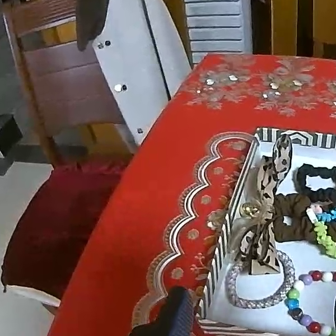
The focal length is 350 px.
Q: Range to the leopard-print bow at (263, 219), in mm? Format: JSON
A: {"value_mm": 299}
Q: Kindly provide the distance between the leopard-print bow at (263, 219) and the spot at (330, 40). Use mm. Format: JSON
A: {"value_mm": 805}
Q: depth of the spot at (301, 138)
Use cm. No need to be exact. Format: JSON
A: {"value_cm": 36}
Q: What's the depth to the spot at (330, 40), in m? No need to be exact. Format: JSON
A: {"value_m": 0.88}
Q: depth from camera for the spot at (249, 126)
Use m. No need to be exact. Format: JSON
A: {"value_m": 0.44}
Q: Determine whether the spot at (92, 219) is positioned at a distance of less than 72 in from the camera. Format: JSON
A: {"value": true}
